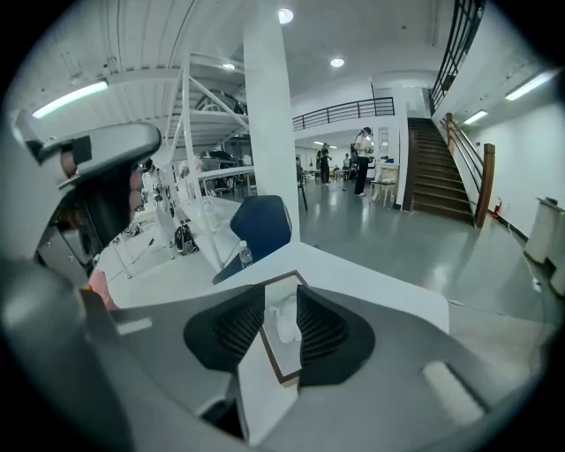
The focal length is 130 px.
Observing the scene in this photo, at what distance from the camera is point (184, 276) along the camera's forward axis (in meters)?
1.352

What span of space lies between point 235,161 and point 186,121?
723 millimetres

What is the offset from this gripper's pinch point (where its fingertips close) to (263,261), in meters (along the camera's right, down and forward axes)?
(-0.062, 0.095, 0.373)

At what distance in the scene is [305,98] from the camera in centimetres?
495.0

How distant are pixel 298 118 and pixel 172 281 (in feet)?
24.809

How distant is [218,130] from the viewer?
1.057 metres

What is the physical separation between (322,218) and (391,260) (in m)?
1.135

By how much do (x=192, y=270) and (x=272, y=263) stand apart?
1548 mm

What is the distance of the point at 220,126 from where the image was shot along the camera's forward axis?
3.202ft

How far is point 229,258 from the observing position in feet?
3.321

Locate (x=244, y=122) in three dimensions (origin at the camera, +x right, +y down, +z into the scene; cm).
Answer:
(-29.8, -79.2, 90.6)

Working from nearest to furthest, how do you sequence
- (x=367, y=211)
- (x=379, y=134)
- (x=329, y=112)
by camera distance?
(x=367, y=211)
(x=379, y=134)
(x=329, y=112)

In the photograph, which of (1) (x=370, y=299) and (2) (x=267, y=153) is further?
(2) (x=267, y=153)

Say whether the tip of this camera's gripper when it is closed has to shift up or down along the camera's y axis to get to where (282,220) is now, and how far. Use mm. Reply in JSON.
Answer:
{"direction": "up", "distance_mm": 61}

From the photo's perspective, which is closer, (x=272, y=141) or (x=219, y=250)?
(x=272, y=141)

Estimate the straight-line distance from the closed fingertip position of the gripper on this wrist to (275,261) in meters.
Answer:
0.379

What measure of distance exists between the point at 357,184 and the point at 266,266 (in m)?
3.011

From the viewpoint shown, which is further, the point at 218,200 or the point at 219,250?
the point at 218,200

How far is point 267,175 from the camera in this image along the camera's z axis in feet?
3.068

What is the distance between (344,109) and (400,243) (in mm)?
6019

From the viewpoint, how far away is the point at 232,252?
104.1 cm

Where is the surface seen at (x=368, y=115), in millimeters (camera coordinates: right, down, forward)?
(3369, -4159, 3870)

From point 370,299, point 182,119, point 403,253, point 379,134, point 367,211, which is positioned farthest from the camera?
point 379,134

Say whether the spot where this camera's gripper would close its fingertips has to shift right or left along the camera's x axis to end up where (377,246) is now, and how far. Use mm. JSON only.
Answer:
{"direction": "right", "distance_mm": 989}

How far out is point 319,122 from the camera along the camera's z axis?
5157mm

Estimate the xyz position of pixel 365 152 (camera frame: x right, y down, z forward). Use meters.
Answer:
(1.725, -1.445, 2.356)

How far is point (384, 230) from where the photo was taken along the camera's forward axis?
1410 mm
